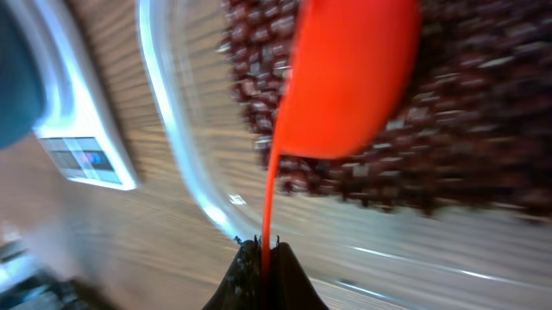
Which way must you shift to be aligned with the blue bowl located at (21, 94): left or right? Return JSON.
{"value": "left"}

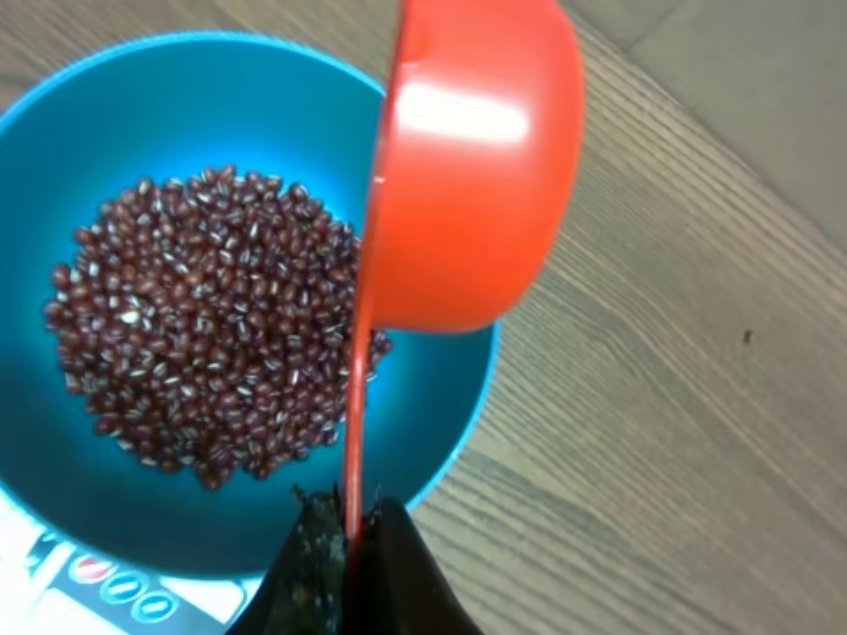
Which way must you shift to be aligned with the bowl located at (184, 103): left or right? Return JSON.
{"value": "left"}

